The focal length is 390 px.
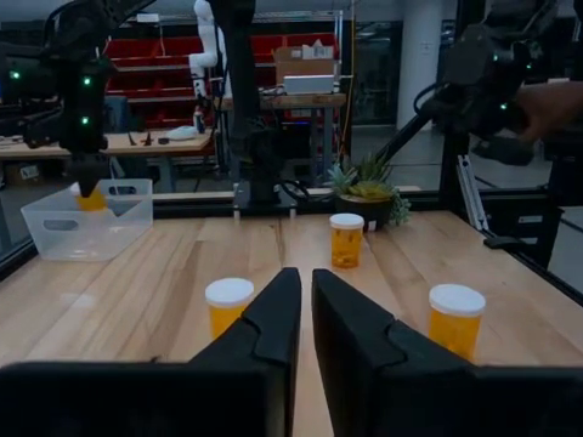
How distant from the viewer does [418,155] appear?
3646 mm

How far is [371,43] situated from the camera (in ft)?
14.888

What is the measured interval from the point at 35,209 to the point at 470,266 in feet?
2.098

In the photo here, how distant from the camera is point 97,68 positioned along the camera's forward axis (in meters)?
0.539

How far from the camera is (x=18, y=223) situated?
268.4cm

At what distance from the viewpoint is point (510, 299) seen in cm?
46.5

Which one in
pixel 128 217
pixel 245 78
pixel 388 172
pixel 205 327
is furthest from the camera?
pixel 388 172

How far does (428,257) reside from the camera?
0.576 meters

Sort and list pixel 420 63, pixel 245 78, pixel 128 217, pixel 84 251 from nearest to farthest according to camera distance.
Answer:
pixel 84 251
pixel 128 217
pixel 245 78
pixel 420 63

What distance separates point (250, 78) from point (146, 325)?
0.459 m

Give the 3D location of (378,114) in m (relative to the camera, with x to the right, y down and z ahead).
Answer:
(1.026, -1.230, 4.710)

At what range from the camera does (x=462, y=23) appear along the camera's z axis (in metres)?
0.685

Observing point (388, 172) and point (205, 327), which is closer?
point (205, 327)

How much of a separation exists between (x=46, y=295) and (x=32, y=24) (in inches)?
163.09

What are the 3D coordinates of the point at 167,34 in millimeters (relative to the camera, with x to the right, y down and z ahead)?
(-1105, -1631, 3440)

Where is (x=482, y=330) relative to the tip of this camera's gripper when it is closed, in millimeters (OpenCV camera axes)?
(190, 95, 298)

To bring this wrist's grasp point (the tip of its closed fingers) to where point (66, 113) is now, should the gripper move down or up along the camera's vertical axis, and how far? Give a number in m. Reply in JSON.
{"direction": "up", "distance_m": 0.169}

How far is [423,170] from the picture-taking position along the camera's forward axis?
10.999ft

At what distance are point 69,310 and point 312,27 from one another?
3612 millimetres

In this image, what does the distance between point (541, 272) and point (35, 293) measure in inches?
25.88

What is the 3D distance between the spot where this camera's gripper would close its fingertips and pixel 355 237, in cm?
43.2

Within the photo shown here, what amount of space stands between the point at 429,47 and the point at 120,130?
3555 millimetres

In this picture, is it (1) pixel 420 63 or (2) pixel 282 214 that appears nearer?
(2) pixel 282 214

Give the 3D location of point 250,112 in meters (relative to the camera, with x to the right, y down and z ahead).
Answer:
(-0.073, -0.190, 0.703)

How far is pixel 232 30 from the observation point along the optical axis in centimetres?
65.3

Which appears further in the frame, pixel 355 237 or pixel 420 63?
pixel 420 63

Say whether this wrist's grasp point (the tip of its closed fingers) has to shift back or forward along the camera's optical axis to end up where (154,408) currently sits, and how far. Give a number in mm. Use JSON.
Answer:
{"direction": "back", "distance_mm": 75}
